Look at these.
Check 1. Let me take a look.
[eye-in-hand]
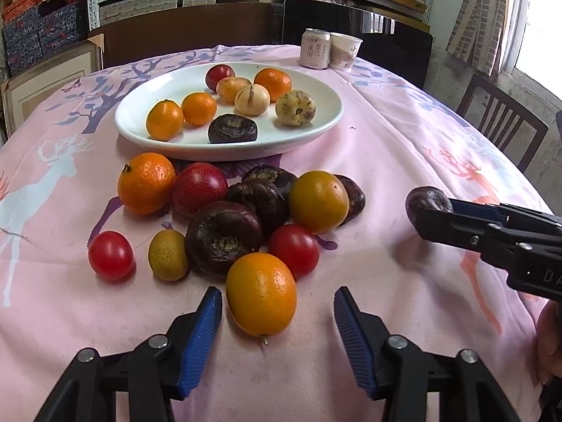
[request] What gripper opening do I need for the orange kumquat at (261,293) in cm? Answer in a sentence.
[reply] It's about 3.2 centimeters across.
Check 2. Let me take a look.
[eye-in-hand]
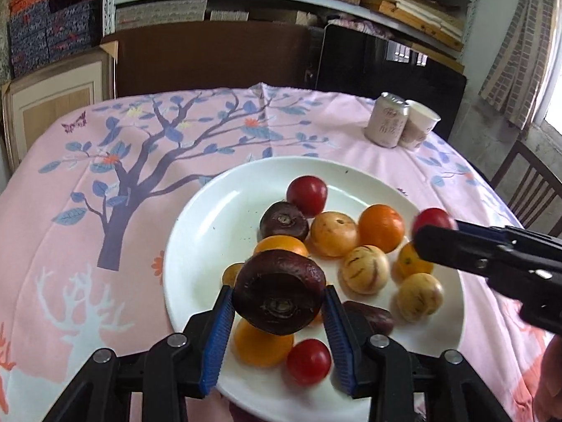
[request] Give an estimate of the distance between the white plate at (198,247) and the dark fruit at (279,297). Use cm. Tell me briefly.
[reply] Roughly 10.9 centimeters in a straight line.
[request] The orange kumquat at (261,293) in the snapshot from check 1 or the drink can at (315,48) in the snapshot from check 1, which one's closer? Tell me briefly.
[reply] The orange kumquat, by the look of it.
